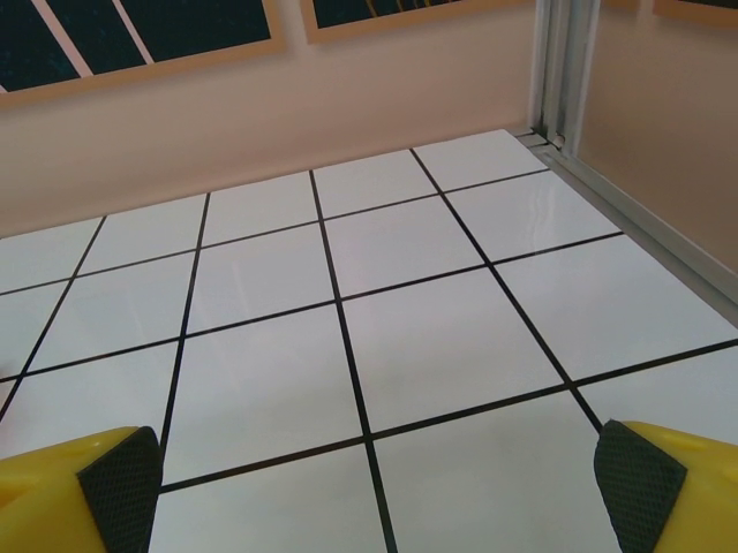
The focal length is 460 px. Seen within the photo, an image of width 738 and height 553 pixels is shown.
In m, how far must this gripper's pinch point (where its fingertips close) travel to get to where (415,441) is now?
0.12

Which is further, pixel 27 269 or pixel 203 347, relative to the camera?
pixel 27 269

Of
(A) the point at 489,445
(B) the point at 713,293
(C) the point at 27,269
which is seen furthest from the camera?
(C) the point at 27,269

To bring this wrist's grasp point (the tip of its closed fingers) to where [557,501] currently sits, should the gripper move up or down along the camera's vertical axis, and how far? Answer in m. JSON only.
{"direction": "down", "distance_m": 0.053}

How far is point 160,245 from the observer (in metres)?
0.37

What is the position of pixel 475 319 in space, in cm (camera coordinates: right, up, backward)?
(6.1, -2.2, -26.1)

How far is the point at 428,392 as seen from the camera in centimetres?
22.7

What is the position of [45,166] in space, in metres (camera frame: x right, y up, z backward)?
(-0.308, 0.110, -0.429)

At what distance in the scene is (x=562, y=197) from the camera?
346 mm

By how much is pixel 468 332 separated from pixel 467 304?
0.02 m

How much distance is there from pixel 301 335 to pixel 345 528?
11.5 cm

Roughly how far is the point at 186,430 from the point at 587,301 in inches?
9.03

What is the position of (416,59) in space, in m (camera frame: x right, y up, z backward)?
(0.046, 0.213, -0.435)

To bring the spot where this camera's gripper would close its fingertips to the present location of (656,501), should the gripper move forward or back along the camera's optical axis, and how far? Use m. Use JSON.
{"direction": "back", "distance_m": 0.019}

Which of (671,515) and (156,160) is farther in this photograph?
(156,160)

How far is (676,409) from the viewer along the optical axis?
0.20 meters

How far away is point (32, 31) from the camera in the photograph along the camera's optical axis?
369 mm

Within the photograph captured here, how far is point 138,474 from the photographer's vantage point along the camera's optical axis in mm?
86

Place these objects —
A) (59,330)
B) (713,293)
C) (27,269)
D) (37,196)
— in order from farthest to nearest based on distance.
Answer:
1. (37,196)
2. (27,269)
3. (59,330)
4. (713,293)

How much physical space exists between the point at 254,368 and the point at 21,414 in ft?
0.44

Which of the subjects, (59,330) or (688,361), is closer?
(688,361)

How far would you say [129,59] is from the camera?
39.2cm

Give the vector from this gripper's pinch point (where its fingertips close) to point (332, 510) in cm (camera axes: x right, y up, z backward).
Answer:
(-1.7, -6.1, -9.5)

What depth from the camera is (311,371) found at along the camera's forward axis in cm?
24.8

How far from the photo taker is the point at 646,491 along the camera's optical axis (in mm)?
77

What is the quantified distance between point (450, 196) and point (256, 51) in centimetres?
22.0

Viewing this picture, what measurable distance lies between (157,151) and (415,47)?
0.27 meters
